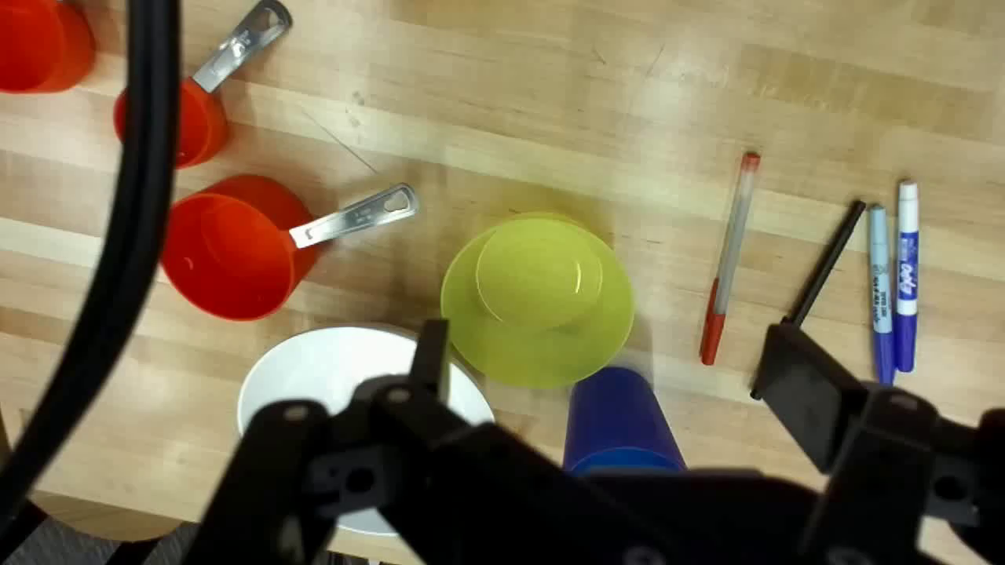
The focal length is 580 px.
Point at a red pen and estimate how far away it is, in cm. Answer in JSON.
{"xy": [732, 251], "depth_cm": 37.5}
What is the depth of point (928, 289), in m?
0.379
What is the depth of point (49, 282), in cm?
44.4
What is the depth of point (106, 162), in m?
0.394
